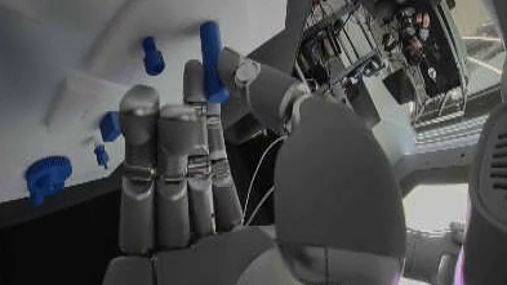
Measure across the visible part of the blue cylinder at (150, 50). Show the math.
Physical span ≈ 2.2 cm
Endpoints: (147, 38), (157, 74)
Span in pixels = sqrt((157 - 147)^2 + (74 - 38)^2) = 37 px
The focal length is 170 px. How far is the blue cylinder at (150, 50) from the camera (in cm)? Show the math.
Distance = focal length * physical span / span in pixels = 170 * 2.2 / 37 = 10.1 cm
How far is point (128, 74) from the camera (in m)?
0.118
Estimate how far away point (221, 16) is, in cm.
13.0
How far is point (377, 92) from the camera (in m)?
2.655
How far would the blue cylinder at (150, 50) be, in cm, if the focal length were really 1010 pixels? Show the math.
Distance = focal length * physical span / span in pixels = 1010 * 2.2 / 37 = 60.1 cm
